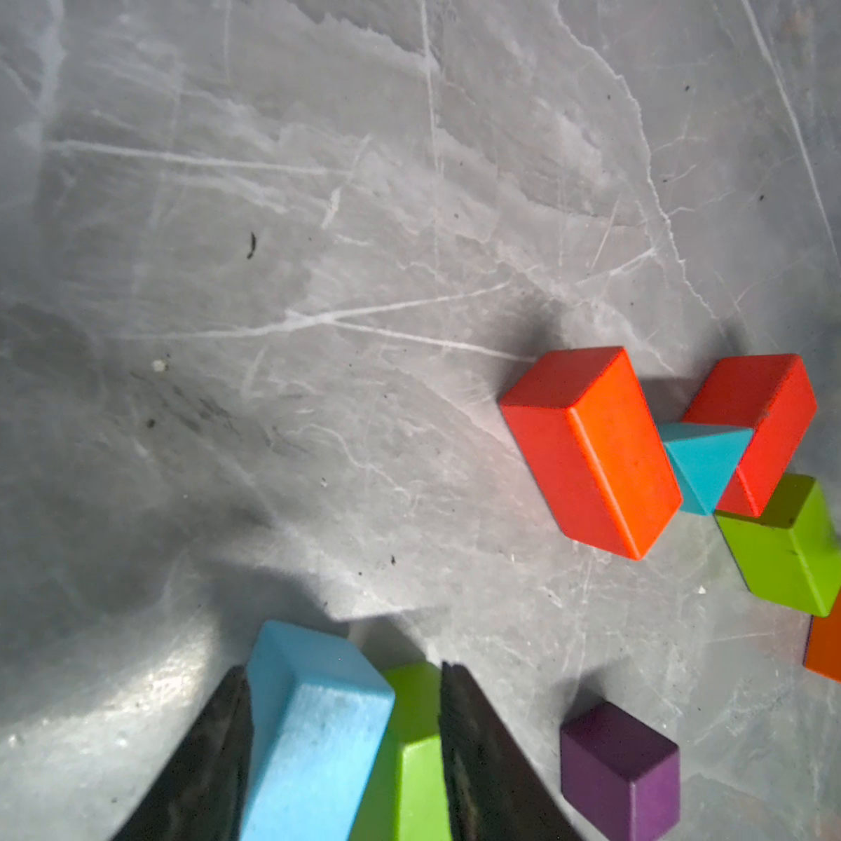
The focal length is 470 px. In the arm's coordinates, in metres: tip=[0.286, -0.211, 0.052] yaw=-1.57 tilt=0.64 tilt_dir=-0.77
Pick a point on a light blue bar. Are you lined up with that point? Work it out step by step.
Light blue bar: pixel (315, 736)
Where the gripper would land if lowered vertically: (330, 653)
Error right in the image ~ -0.006 m
Error up in the image ~ -0.013 m
Image right, in the arm's axes = (cos(yaw), sin(yaw)) = (cos(-1.57), sin(-1.57)) = (0.001, -1.000)
Image up, in the arm's axes = (-sin(yaw), cos(yaw)) = (1.000, 0.001)
Move = error right * image right + error up * image up = -0.006 * (0.001, -1.000) + (-0.013) * (1.000, 0.001) = (-0.013, 0.006) m
Goal = tip + move = (0.286, -0.211) + (-0.013, 0.006) = (0.273, -0.205) m
Distance to move = sqrt((-0.013)**2 + 0.006**2) = 0.014 m
Lined up (within 0.02 m)? 0.014 < 0.02, so yes
